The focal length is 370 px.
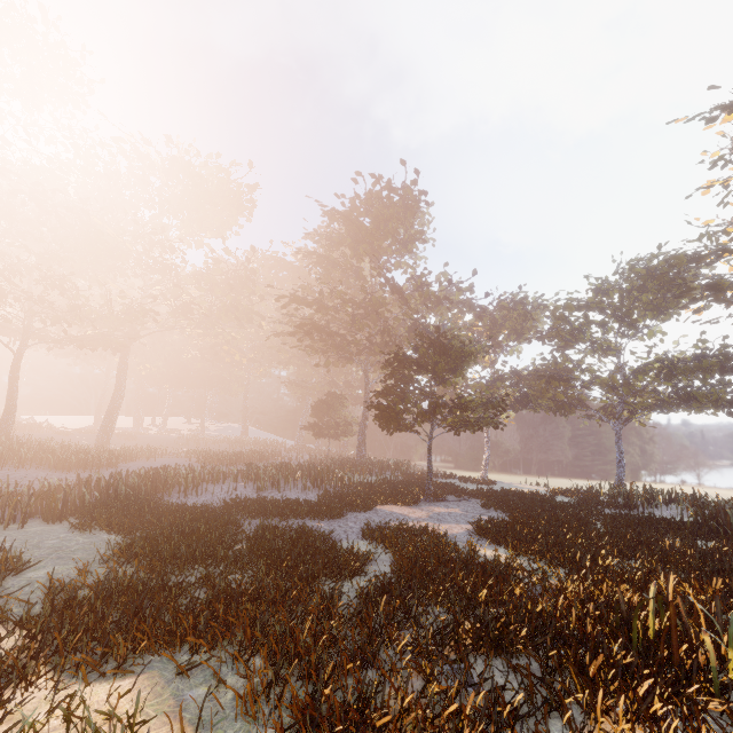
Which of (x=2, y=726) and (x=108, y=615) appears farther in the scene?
(x=108, y=615)

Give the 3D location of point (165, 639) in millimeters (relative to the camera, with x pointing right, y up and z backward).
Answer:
(-2828, -3843, -5156)

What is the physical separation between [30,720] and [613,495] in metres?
25.9

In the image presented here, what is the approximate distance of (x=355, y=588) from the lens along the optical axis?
7500mm

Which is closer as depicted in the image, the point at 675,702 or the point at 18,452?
the point at 675,702

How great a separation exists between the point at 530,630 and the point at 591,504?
15.2 meters

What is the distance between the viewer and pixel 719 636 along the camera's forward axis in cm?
532

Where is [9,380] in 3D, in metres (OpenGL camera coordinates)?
(-29.29, -1.18, -30.09)

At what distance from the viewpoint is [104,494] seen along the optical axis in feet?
53.9

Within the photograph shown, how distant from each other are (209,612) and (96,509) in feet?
31.7

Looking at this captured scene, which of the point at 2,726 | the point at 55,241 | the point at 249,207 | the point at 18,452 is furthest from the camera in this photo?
the point at 249,207

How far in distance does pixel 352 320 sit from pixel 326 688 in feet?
83.1

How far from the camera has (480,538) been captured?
11.4 meters

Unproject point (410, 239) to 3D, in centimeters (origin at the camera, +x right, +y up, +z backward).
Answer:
(420, 1206, -3494)

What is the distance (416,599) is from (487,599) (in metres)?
1.34

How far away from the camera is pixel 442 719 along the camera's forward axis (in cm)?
364

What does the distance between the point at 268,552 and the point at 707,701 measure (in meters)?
7.78

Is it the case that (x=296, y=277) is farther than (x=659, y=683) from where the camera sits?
Yes

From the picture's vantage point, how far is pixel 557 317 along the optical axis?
31516mm

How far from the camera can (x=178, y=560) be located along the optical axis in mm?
8109

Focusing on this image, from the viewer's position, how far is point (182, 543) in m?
9.12

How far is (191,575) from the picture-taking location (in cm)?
716

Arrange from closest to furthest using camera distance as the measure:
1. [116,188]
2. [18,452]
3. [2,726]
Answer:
[2,726], [18,452], [116,188]
